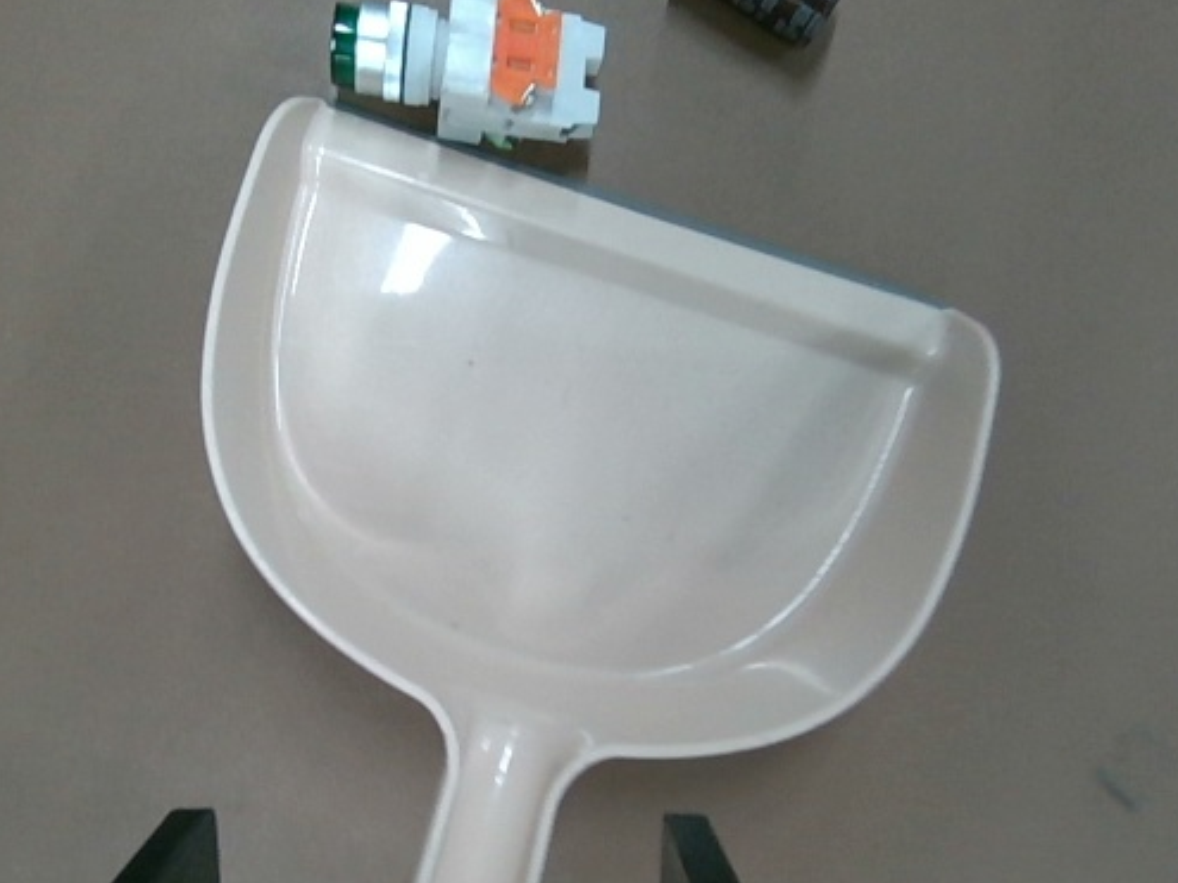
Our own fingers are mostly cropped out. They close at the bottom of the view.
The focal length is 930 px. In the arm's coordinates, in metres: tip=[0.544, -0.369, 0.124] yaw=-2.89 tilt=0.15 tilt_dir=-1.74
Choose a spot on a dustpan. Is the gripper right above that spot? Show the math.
Dustpan: pixel (584, 477)
Spot straight below the gripper: (438, 788)
Offset right in the image ≈ 0.048 m
Offset up in the image ≈ 0.086 m
Image right, in the arm's axes = (cos(yaw), sin(yaw)) = (cos(-2.89), sin(-2.89)) = (-0.969, -0.249)
Image up, in the arm's axes = (-sin(yaw), cos(yaw)) = (0.249, -0.969)
Move = offset right × image right + offset up × image up = 0.048 × (-0.969, -0.249) + 0.086 × (0.249, -0.969) = (-0.025, -0.095) m
Goal = tip + move = (0.544, -0.369) + (-0.025, -0.095) = (0.519, -0.464) m
Distance to move = √((-0.025)² + (-0.095)²) = 0.098 m
Lined up (within 0.02 m)? 0.098 ≥ 0.02, so no
